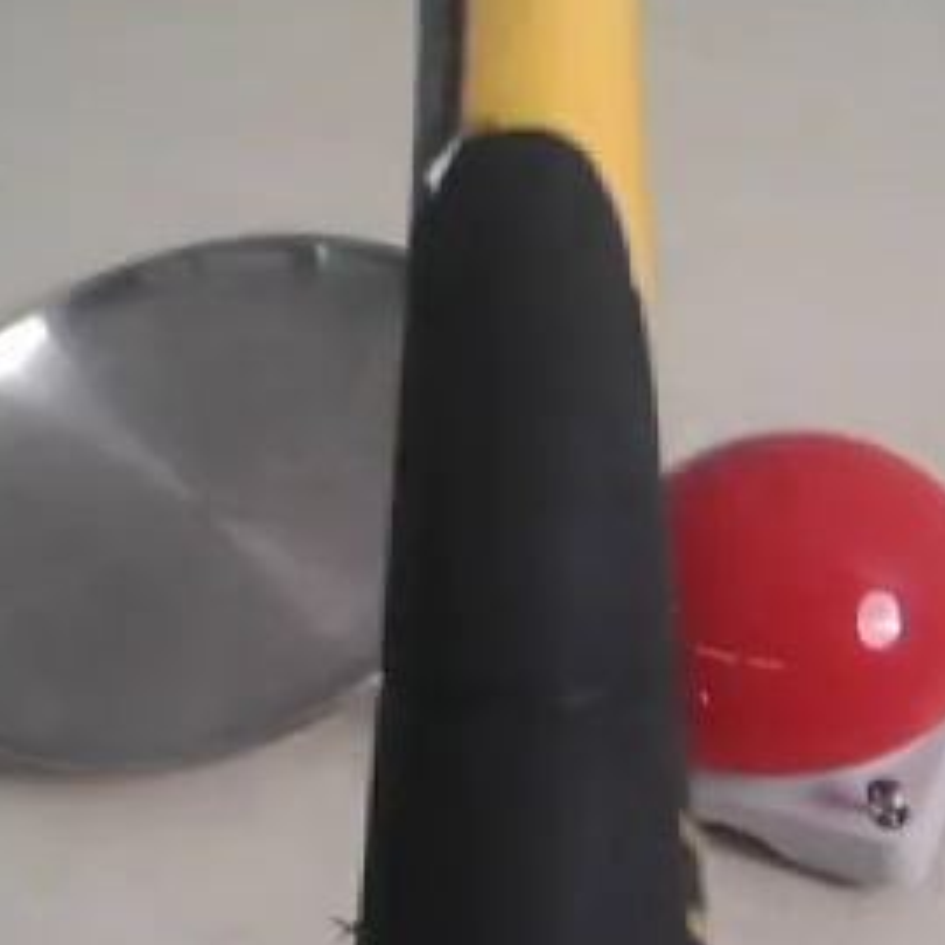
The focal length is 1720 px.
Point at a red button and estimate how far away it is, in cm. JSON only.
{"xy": [841, 593], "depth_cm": 35.2}
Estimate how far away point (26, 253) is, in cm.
59.1
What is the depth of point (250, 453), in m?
0.50
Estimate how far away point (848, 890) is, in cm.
38.2
